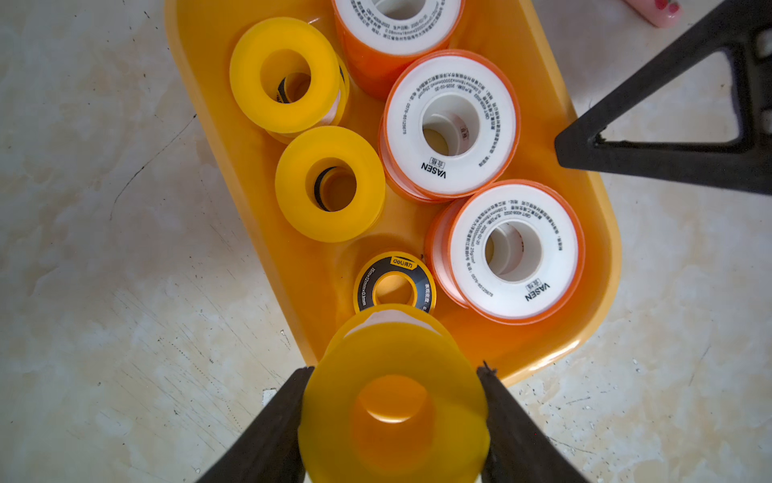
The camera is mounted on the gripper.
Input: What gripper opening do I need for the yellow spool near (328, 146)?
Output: Approx. 5.7 cm
